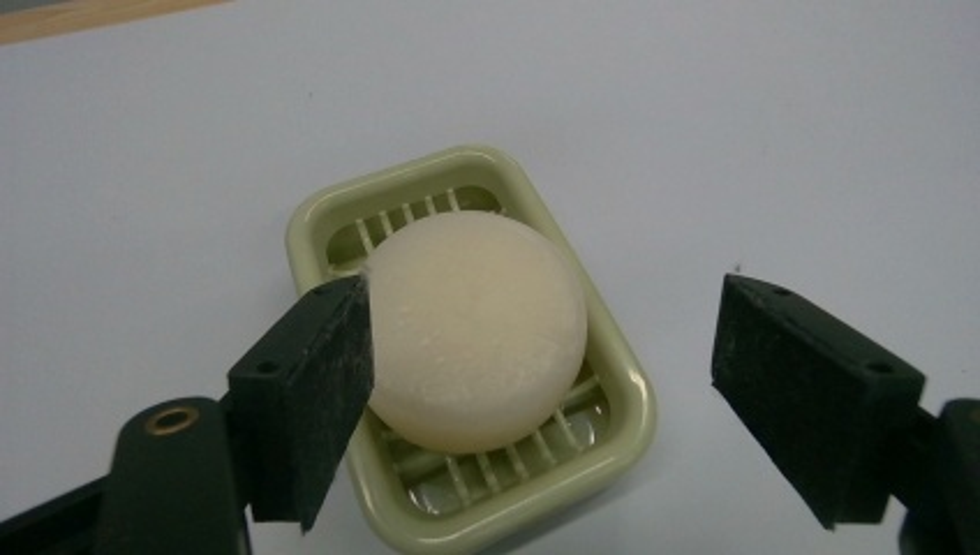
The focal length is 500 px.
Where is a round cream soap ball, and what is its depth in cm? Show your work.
Location: (511, 292)
Endpoints: (473, 212), (481, 450)
Size in pixels = √((481 - 473)² + (450 - 212)²) = 238 px
Actual size ≈ 6.7 cm
Distance from the camera = focal length × actual size / size in pixels = 500 × 6.7 / 238 = 14.1 cm
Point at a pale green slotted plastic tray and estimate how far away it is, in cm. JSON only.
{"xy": [444, 502], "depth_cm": 13.7}
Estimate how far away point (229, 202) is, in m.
0.21
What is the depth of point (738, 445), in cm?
16.3
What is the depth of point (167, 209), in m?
0.21
